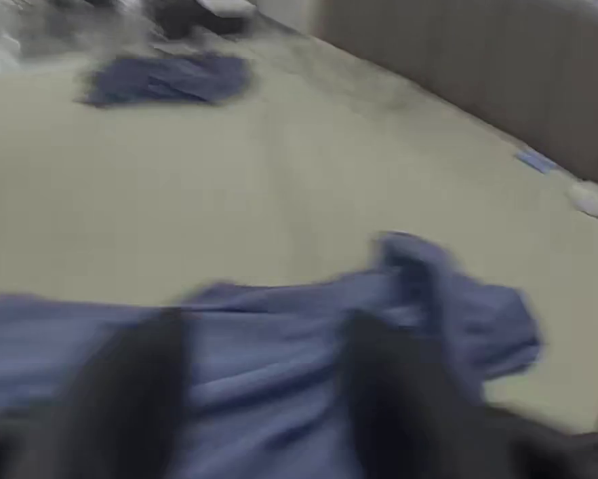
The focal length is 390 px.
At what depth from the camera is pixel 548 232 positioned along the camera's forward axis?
1.791 feet

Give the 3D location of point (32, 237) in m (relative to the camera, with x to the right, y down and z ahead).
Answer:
(-0.301, 0.013, 0.373)

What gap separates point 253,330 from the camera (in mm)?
330

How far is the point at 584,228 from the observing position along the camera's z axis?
567 mm

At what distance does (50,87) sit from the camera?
0.641 metres

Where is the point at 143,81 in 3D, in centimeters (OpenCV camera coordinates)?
(-30.1, -29.6, 65.3)

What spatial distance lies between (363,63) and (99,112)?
757 mm

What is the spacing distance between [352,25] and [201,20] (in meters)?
1.606

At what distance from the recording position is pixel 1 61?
6.011 feet

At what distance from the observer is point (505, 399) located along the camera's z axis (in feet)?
1.097

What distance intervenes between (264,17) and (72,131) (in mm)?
3161

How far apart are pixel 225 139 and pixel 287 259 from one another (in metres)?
0.274

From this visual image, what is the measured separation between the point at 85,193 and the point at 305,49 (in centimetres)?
86.0

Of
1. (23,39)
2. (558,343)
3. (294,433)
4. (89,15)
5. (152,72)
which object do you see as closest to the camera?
(294,433)

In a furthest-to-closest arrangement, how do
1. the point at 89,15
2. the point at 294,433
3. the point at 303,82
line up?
the point at 89,15 > the point at 303,82 > the point at 294,433

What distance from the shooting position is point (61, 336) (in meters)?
0.287

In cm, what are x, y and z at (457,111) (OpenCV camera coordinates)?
(39.4, -29.5, 85.8)

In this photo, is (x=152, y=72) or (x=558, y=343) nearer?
(x=558, y=343)

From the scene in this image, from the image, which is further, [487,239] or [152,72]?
[152,72]

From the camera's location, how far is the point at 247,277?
0.405m

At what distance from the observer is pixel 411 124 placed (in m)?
0.758

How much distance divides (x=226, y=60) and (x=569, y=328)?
81.7 centimetres
